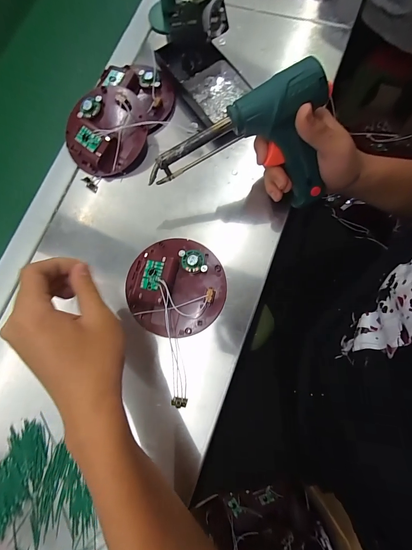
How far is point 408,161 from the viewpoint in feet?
1.125

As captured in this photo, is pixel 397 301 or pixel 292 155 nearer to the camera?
pixel 397 301

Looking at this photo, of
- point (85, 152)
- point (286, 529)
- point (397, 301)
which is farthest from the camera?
point (286, 529)

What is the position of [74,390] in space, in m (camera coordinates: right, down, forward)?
(-0.099, 0.087, 0.197)

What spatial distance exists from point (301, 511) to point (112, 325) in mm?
807

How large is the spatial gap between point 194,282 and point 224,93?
0.905 ft

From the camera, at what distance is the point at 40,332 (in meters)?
0.194

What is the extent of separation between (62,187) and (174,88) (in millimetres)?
215

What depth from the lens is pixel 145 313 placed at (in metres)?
0.323

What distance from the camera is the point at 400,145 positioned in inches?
26.16

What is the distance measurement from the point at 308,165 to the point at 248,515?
831 millimetres

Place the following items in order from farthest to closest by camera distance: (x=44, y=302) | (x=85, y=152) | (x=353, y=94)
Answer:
1. (x=353, y=94)
2. (x=85, y=152)
3. (x=44, y=302)

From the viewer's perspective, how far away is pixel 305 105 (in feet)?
0.827

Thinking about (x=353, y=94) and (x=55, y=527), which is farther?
(x=353, y=94)

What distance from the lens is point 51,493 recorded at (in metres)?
0.281

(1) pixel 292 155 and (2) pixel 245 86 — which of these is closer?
(1) pixel 292 155

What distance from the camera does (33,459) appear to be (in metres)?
0.289

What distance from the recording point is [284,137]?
28.4cm

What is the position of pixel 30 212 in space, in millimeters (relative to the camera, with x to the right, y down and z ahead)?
(-239, -85, 359)

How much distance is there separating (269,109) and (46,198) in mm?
304

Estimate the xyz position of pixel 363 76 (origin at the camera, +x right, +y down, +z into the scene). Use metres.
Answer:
(0.477, -0.601, 0.863)

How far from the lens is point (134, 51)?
0.450 metres

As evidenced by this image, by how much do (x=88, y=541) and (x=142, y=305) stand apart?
9.91 inches
